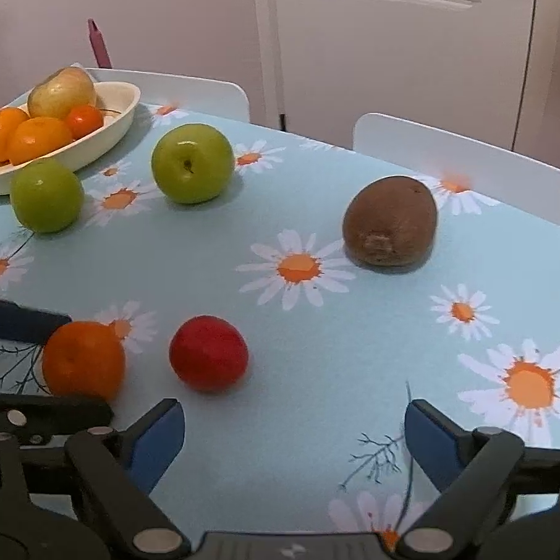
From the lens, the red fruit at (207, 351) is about 0.180 meters away.
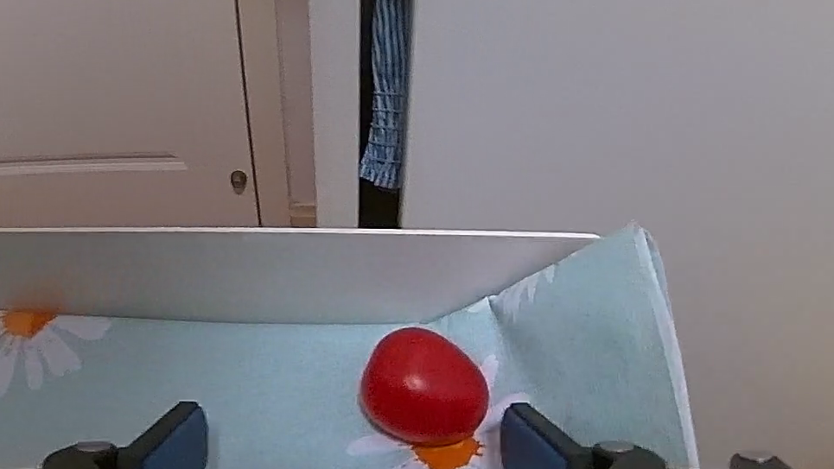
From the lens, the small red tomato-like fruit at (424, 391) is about 0.167 meters away.
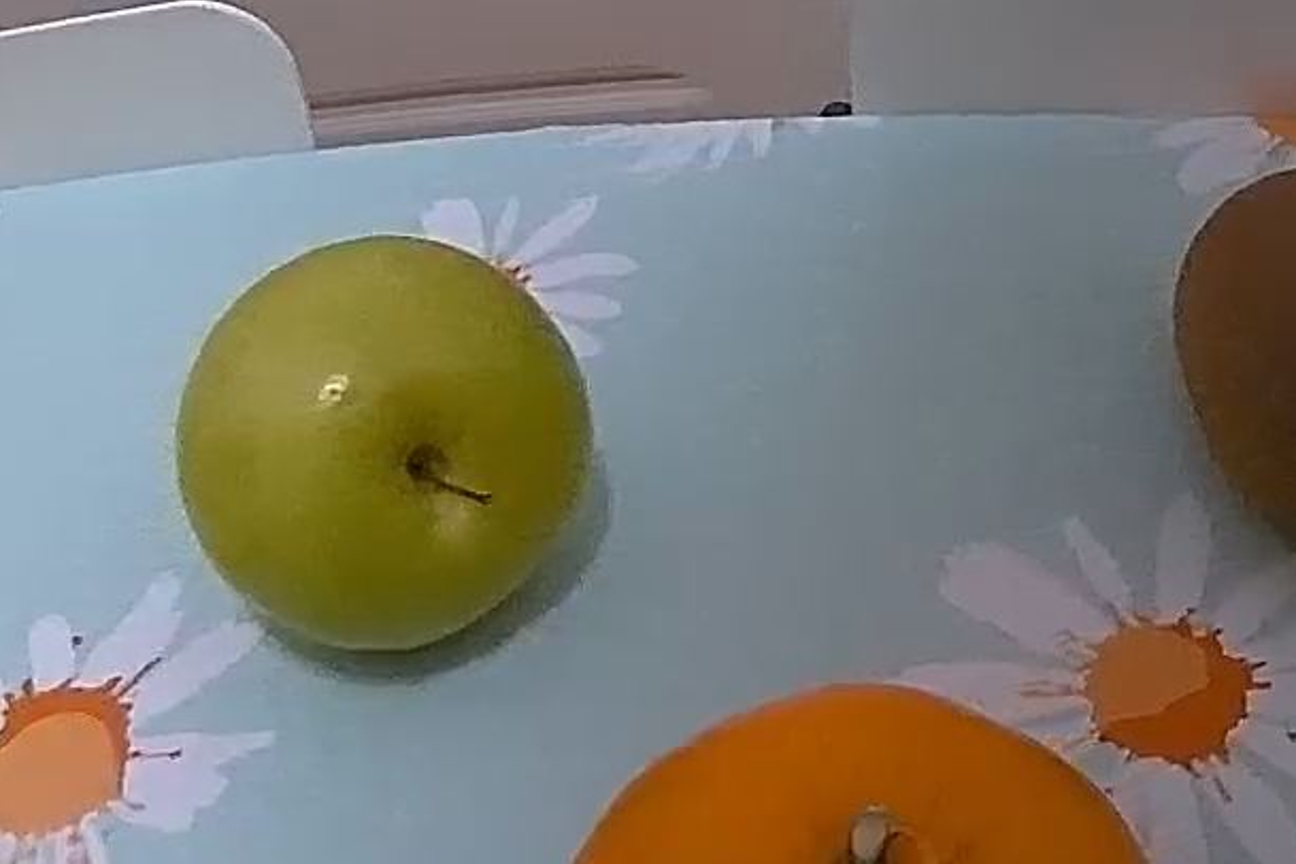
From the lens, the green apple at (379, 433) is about 0.182 meters away.
